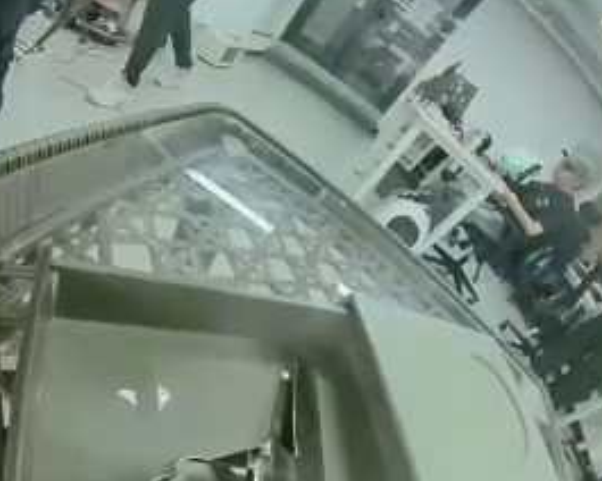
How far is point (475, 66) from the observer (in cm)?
444.5

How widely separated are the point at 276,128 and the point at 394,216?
1.512 m

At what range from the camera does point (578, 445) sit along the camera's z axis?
2144mm

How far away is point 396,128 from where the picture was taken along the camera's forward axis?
15.097ft

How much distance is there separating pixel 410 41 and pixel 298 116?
243.0 cm

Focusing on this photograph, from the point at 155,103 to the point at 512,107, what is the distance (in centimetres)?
458.1

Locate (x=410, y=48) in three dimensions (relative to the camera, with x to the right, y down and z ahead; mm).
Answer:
(1487, -2673, 4622)

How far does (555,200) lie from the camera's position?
2.003 m

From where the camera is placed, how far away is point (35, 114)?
1.529 metres

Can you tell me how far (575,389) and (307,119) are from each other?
3267 millimetres

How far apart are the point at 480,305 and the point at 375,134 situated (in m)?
2.727

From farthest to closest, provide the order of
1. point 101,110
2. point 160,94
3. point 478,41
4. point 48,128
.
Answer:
point 478,41, point 160,94, point 101,110, point 48,128

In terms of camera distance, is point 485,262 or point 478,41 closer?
point 485,262

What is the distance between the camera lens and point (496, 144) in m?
4.719

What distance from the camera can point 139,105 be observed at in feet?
6.642

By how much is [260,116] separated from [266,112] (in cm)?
19.1

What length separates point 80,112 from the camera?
172.8 centimetres

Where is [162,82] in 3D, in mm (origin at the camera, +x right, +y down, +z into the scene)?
(-994, -1220, 2460)

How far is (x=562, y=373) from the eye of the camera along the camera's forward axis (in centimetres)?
197.8

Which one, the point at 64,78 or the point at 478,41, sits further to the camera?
the point at 478,41

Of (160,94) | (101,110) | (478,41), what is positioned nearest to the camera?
(101,110)

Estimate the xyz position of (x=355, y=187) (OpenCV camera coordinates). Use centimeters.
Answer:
(44.7, -44.5, 290.3)

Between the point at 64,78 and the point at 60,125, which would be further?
the point at 64,78
